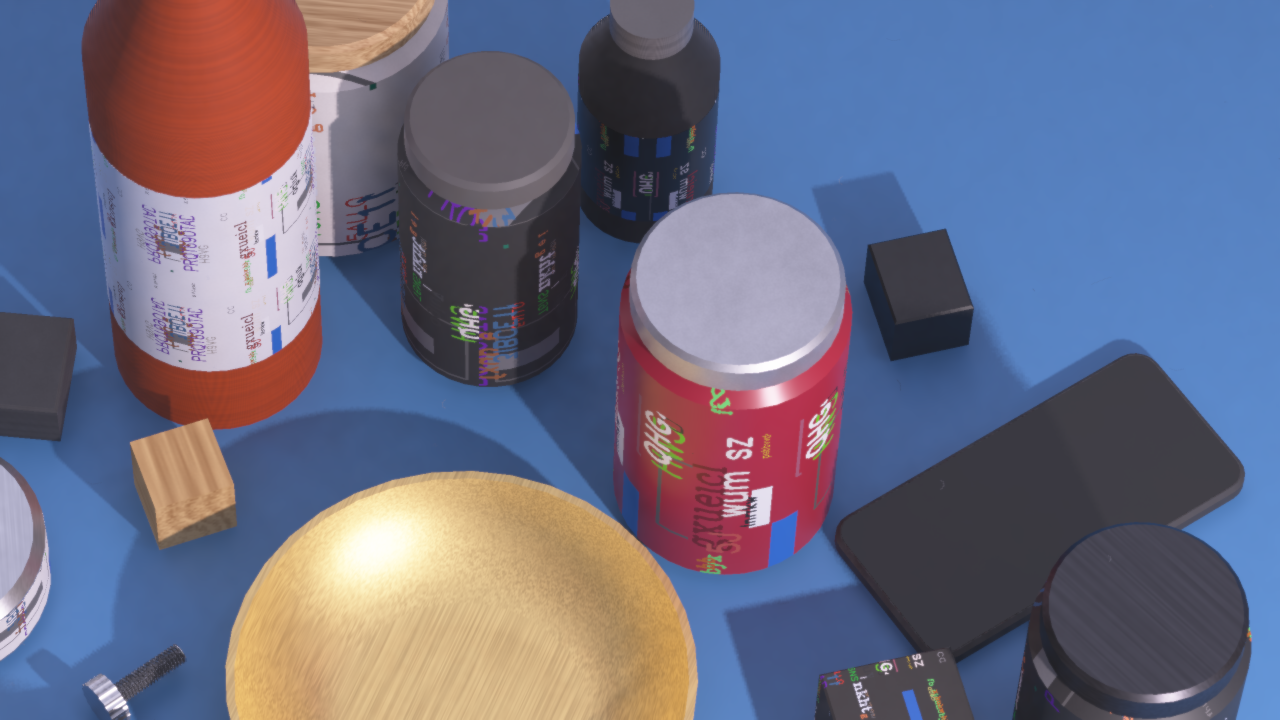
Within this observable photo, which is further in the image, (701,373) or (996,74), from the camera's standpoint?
(996,74)

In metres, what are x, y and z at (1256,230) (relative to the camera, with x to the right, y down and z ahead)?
(0.229, -0.048, 1.986)

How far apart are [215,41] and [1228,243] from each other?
430 millimetres

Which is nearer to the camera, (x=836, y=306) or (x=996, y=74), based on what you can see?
(x=836, y=306)

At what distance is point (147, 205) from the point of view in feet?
5.946

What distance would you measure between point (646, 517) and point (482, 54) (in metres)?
0.174

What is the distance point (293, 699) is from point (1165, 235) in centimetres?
37.8

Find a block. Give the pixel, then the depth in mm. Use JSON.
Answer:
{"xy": [918, 294], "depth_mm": 1935}

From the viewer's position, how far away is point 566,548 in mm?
1883

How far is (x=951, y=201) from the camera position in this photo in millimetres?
1989

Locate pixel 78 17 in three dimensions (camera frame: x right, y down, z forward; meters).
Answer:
(-0.213, -0.130, 2.024)

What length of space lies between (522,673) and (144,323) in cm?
18.2

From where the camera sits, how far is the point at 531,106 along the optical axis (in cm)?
184.8

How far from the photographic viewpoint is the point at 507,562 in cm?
188.9

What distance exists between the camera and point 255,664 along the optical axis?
1850 millimetres

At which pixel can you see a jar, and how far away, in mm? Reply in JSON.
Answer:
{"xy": [730, 383], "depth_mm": 1792}

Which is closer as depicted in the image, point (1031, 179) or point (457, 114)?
point (457, 114)

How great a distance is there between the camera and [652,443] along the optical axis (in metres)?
1.840

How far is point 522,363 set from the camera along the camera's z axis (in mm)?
1925
